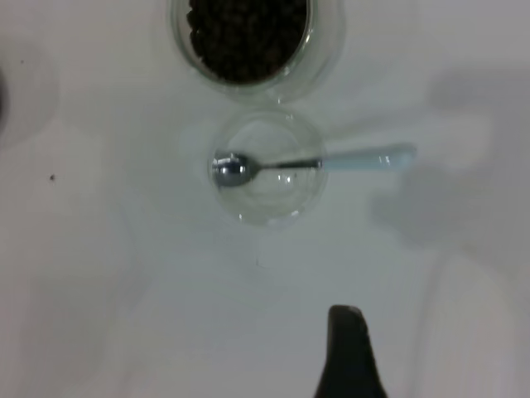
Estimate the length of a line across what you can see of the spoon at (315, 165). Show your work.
Actual span ≈ 15.0 cm
Opposite edges: (212, 171), (413, 160)
Span in pixels = √((413 − 212)² + (171 − 160)²) = 201 px
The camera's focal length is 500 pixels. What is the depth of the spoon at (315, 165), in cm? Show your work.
Depth = focal length × actual span ÷ span in pixels = 500 × 15.0 ÷ 201 = 37.3 cm
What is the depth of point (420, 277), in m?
0.368
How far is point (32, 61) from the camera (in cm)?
42.0
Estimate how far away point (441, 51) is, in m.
0.342
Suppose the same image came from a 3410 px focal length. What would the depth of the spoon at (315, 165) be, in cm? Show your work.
Depth = focal length × actual span ÷ span in pixels = 3410 × 15.0 ÷ 201 = 254.5 cm
